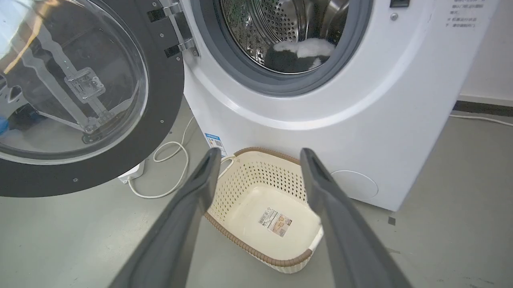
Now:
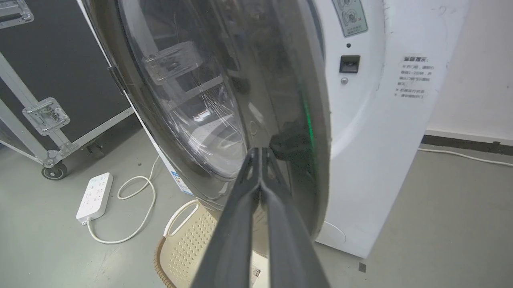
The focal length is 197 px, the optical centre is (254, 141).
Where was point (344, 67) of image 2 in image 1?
[395, 2]
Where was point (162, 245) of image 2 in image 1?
hidden
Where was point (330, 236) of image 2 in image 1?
[359, 190]
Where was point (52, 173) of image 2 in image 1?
[90, 140]
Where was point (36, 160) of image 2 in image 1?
[78, 127]
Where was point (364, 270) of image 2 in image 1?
[393, 223]
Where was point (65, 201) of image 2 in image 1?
hidden
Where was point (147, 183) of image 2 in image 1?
[180, 148]
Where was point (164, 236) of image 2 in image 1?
hidden
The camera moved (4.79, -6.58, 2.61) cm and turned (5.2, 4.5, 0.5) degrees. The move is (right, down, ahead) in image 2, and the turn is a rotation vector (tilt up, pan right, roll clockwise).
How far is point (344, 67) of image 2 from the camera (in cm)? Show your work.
Same point in image 1: (395, 2)
Lens distortion: too large to triangulate
Depth by eye ≈ 24.9 cm
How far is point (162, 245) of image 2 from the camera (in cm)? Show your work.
Same point in image 1: hidden, so can't triangulate
Depth by eye ≈ 44.2 cm
